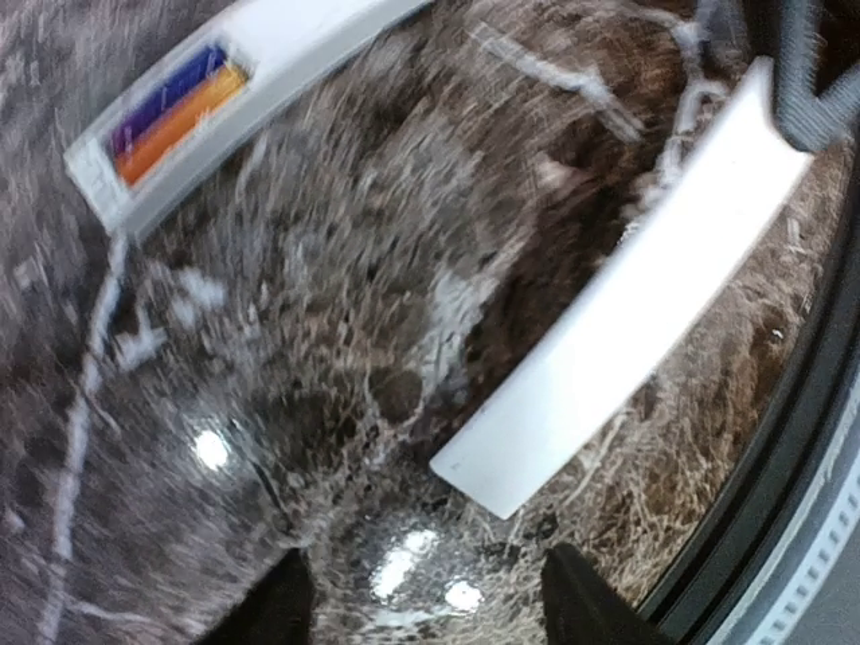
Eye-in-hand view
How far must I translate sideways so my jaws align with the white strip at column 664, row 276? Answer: Just about 5.6 centimeters to the right.
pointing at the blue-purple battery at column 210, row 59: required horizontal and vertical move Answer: The offset is 6.1 centimeters to the left and 11.2 centimeters up.
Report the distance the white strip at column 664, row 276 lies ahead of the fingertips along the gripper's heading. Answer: Something like 3.4 centimeters.
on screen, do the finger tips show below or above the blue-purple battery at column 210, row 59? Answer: The finger tips appear below the blue-purple battery at column 210, row 59 in the image.
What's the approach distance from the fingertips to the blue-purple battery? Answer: About 6.3 centimeters along the axis.
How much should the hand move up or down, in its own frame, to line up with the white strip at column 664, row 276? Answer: About 5.7 centimeters up.
